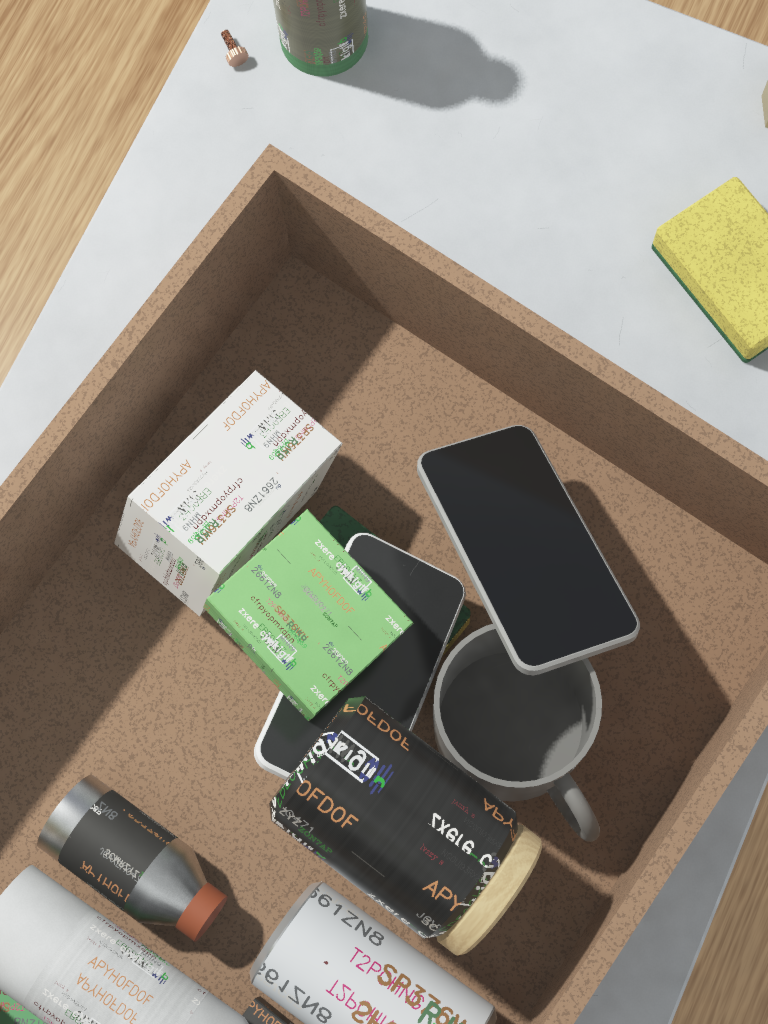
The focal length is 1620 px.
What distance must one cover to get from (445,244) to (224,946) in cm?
44.6

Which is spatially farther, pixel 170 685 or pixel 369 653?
pixel 170 685

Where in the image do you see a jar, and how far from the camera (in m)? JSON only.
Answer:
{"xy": [406, 826], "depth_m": 0.775}

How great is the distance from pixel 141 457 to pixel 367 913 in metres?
0.304

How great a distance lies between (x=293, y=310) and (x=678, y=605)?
0.976 ft

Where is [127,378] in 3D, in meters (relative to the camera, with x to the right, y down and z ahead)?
(-0.142, -0.074, 0.899)

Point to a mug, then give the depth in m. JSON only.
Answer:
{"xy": [518, 725], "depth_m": 0.936}

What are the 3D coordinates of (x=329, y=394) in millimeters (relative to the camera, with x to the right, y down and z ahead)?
(-33, -72, 995)

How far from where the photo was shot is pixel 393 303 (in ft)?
3.204

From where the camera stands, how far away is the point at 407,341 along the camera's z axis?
1.003 metres

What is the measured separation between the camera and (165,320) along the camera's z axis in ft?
2.944

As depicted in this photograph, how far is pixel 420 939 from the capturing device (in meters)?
0.912

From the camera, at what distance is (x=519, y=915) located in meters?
0.913

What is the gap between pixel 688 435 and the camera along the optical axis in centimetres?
86.0

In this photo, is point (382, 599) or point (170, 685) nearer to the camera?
point (382, 599)

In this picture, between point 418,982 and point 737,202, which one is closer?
point 418,982

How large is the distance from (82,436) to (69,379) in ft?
0.411

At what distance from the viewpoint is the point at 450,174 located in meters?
1.034

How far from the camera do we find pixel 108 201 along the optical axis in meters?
1.036
